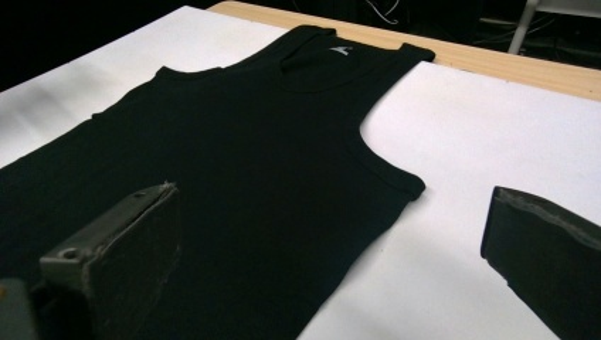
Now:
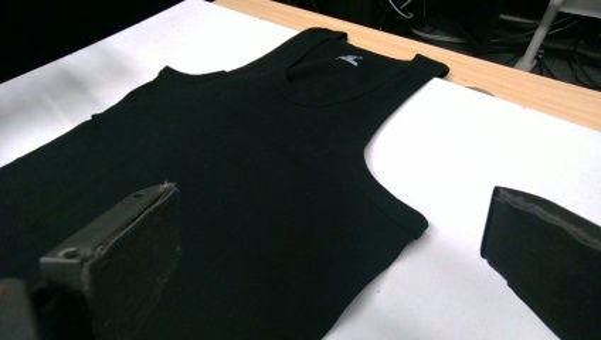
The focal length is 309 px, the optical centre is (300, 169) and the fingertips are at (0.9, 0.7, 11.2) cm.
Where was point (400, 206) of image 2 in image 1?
[397, 172]
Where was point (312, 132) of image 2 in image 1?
[308, 115]
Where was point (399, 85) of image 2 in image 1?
[388, 70]
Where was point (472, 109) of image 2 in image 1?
[460, 86]
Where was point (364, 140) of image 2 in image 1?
[359, 119]
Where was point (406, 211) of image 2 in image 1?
[402, 176]
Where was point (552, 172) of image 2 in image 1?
[540, 136]
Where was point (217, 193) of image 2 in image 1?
[218, 176]
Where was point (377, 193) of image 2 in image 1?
[374, 163]
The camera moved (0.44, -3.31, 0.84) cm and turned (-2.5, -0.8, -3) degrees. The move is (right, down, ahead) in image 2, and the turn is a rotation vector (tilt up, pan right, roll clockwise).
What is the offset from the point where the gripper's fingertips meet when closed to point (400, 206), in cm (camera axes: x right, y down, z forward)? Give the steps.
In image 1: (397, 172)
Lens distortion: small
Without the rotation = (397, 172) rotated by (2.5, 0.8, 3) degrees = (402, 164)
Disparity in y = 164 − 206 = -42 px
Pixels from centre = 164 − 169 = -5 px
Depth = (focal length × move down − pixels from centre × move ahead) ÷ disparity = (309 × (-3.31) − (-5) × 0.84) ÷ (-42) = (-1022.79 − (-4.2)) ÷ (-42) = -1018.59 ÷ (-42) = 24.3 cm
Right of the camera = (x − centre x) × depth ÷ focal length = (400 − 300) × 24.3 ÷ 309 = 7.9 cm
Down from the camera = (y − centre y) × depth ÷ focal length = (206 − 169) × 24.3 ÷ 309 = 2.9 cm
From the fingertips = (right, down, depth) − fingertips = (7.9, 2.9, 24.3) − (0.9, 0.7, 11.2) = (7.0, 2.2, 13.1) cm
Between the fingers? no
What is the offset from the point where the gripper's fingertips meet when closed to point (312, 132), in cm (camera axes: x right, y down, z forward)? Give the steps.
In image 1: (308, 115)
Lens distortion: small
Without the rotation = (308, 115) rotated by (2.5, 0.8, 3) degrees = (316, 102)
Disparity in y = 102 − 132 = -30 px
Pixels from centre = 102 − 169 = -67 px
Depth = (focal length × move down − pixels from centre × move ahead) ÷ disparity = (309 × (-3.31) − (-67) × 0.84) ÷ (-30) = (-1022.79 − (-56.28)) ÷ (-30) = -966.51 ÷ (-30) = 32.2 cm
Right of the camera = (x − centre x) × depth ÷ focal length = (312 − 300) × 32.2 ÷ 309 = 1.3 cm
Down from the camera = (y − centre y) × depth ÷ focal length = (132 − 169) × 32.2 ÷ 309 = -3.9 cm
From the fingertips = (right, down, depth) − fingertips = (1.3, -3.9, 32.2) − (0.9, 0.7, 11.2) = (0.4, -4.6, 21.0) cm
Between the fingers? no
